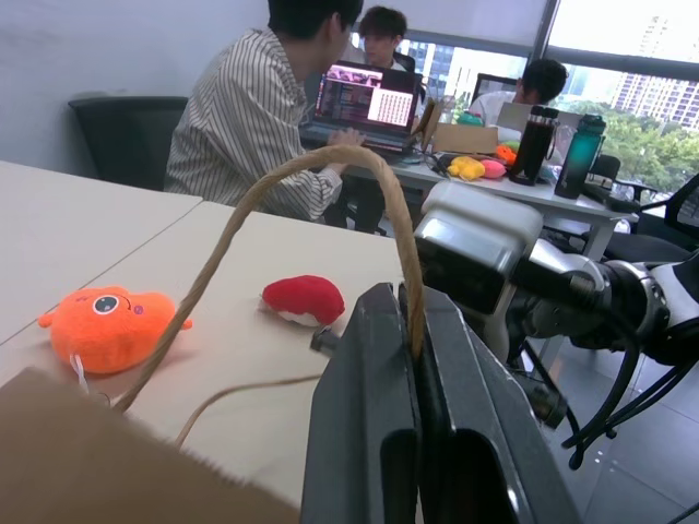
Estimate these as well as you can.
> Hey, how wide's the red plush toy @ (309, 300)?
51 millimeters
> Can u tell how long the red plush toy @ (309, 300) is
73 millimeters
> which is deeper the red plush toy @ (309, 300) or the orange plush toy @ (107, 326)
the red plush toy
